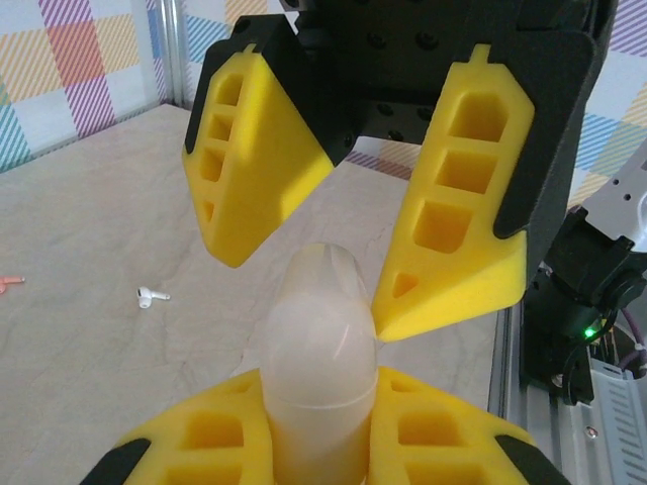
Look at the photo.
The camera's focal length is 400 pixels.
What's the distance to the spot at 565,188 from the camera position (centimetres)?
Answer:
8.4 cm
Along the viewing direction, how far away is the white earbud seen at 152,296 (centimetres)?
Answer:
43.0 cm
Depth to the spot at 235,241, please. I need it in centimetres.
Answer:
12.5 cm
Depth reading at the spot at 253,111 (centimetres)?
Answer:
11.8 cm
